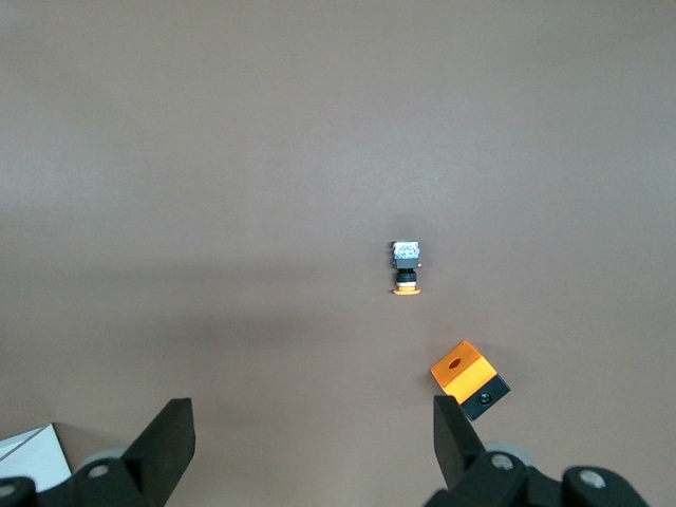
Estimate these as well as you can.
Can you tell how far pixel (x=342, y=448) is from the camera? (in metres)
Looks like 0.638 m.

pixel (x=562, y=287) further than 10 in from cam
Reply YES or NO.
YES

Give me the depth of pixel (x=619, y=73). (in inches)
Estimated at 22.7 in.

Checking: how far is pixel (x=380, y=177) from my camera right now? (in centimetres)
Its depth is about 59.0 cm.

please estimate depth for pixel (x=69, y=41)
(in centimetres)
Roughly 56.3 cm from the viewpoint.

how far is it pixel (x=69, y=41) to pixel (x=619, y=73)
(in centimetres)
Looks like 77.6 cm.

